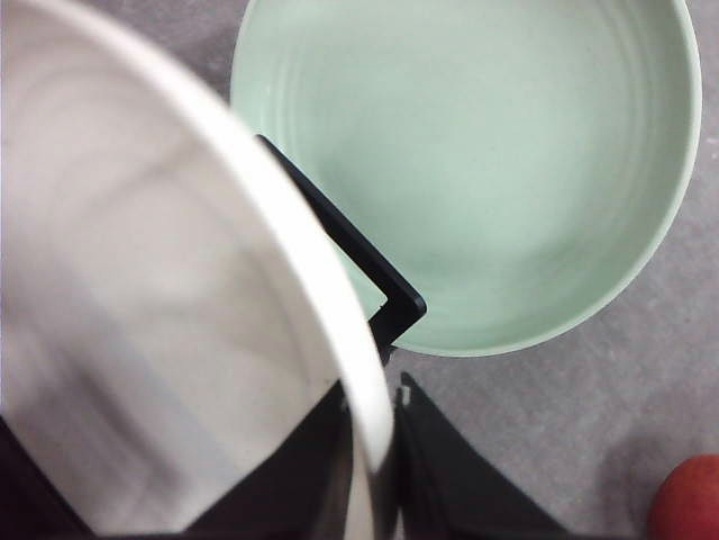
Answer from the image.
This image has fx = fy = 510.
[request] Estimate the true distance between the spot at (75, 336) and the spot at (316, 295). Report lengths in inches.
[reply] roughly 4.8 inches
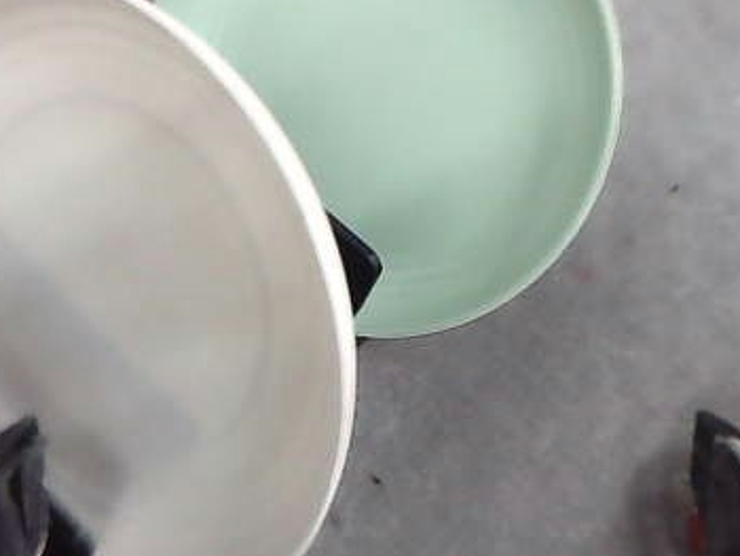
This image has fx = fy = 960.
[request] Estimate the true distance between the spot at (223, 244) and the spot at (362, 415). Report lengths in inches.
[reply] roughly 5.9 inches
